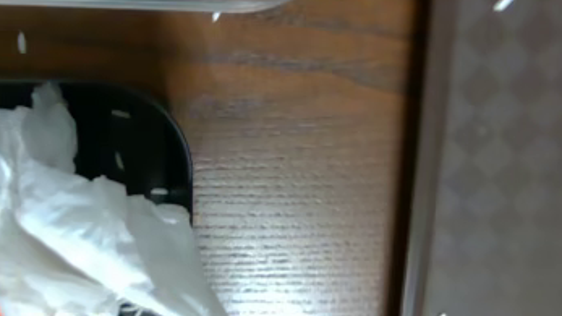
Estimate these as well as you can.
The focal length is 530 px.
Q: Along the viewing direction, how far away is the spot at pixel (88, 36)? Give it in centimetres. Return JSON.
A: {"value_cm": 17.1}
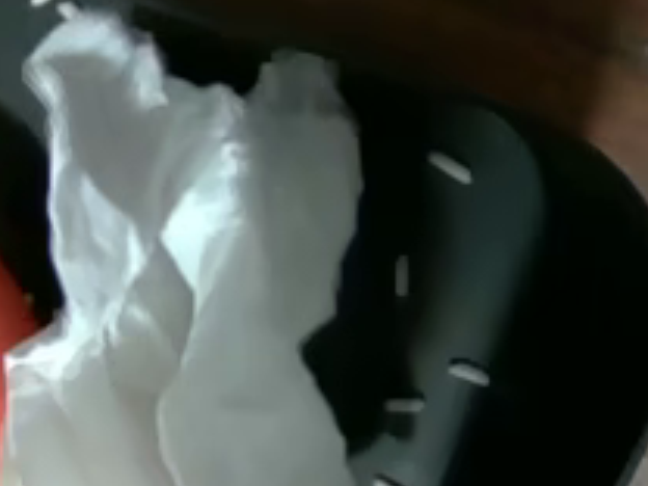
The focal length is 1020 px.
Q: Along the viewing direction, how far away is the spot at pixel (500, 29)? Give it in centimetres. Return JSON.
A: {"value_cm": 13.2}
